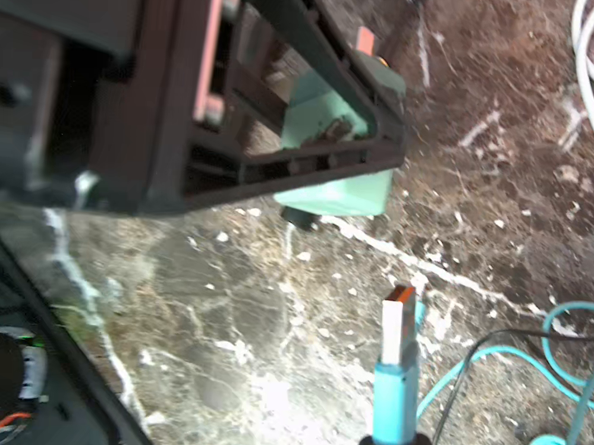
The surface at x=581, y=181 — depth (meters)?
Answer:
approx. 0.245 m
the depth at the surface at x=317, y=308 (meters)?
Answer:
approx. 0.294 m
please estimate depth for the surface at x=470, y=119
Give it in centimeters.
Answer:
approx. 28.4 cm
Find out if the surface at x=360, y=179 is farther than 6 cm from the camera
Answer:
yes
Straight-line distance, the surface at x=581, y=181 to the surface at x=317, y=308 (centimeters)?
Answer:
approx. 20.8 cm
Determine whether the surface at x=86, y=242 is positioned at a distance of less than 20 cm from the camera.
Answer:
no
